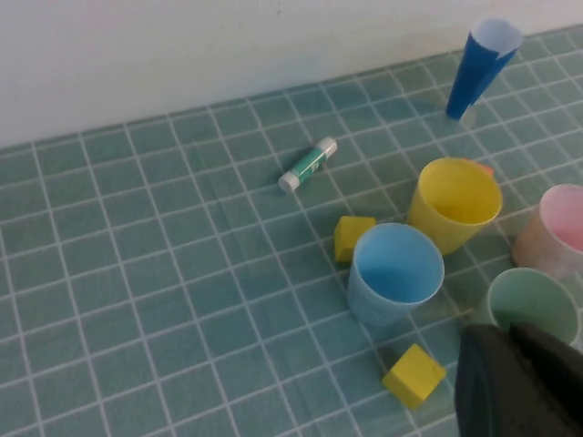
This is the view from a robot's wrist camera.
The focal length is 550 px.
Operator: If this photo were flipped top-to-bottom, would the blue cup at (397, 270) appear to the right or left of the green cup at (523, 295)?
Robot: left
Operator: The pink cup at (547, 246) sits toward which compass direction, east or west, if this photo was taken with the camera level and looking south?
Robot: west
Operator: Spin the picture a full turn in its own plane. Which side of the blue cup at (397, 270) is the green cup at (523, 295) on then, right or left?
Robot: right
Operator: With scissors working down from the picture's top, which of the green cup at (523, 295) or the dark blue paper cone at (495, 40) do they reach first?
Robot: the dark blue paper cone
Operator: If the hand sits mid-frame, which side of it, right or left, has less room to spare because of the dark blue paper cone at (495, 40)?
Robot: right
